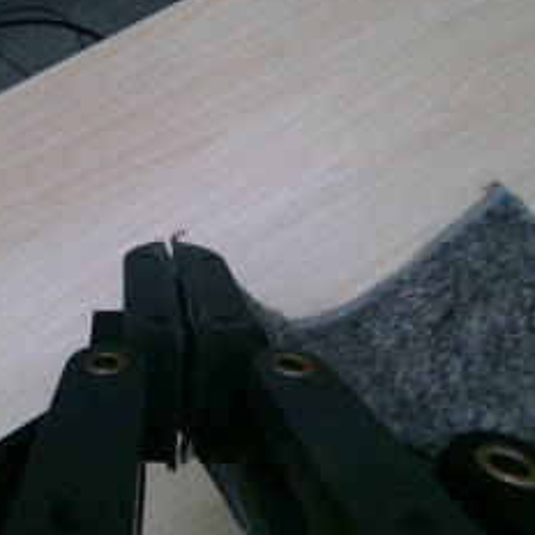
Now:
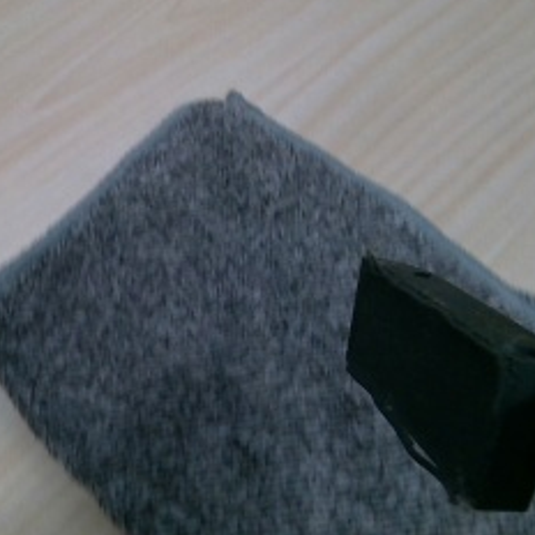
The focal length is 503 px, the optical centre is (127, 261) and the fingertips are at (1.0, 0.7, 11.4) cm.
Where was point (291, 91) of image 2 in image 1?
out of view
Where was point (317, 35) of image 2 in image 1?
out of view
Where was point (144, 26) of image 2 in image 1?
[416, 113]
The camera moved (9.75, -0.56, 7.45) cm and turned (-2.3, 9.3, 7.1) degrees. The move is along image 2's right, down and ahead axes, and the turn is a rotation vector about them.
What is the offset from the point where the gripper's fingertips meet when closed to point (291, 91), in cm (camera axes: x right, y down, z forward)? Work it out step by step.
Match in image 1: out of view, so can't triangulate
Estimated depth ≈ 20.8 cm
Right of the camera = (x - centre x) × depth / focal length = (291 - 127) × 20.8 / 503 = 6.8 cm
Down from the camera = (y - centre y) × depth / focal length = (91 - 261) × 20.8 / 503 = -7.0 cm
From the fingertips = (right, down, depth) - fingertips = (6.8, -7.0, 20.8) - (1.0, 0.7, 11.4) = (5.8, -7.7, 9.4) cm
Between the fingers? no
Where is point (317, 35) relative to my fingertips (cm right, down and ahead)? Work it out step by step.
Match in image 1: out of view, so can't triangulate
Estimated depth ≈ 21.8 cm
Right of the camera = (x - centre x) × depth / focal length = (317 - 127) × 21.8 / 503 = 8.2 cm
Down from the camera = (y - centre y) × depth / focal length = (35 - 261) × 21.8 / 503 = -9.8 cm
From the fingertips = (right, down, depth) - fingertips = (8.2, -9.8, 21.8) - (1.0, 0.7, 11.4) = (7.2, -10.5, 10.4) cm
Between the fingers? no
